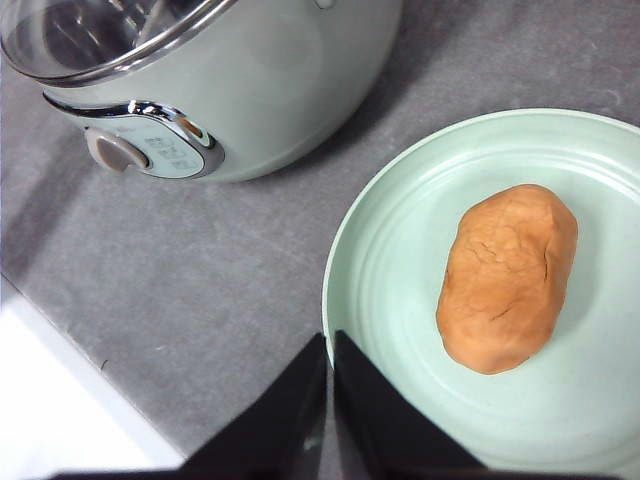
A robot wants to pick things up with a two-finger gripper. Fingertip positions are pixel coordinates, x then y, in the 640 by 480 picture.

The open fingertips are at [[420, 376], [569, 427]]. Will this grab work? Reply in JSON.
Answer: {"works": false, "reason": "slips"}

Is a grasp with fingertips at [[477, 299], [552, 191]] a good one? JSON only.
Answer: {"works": false, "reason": "finger_hits_object"}

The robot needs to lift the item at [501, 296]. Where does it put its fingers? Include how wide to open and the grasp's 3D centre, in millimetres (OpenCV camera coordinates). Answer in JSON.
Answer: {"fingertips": [[432, 267], [592, 299]], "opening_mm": 73, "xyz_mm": [86, 21, 220]}

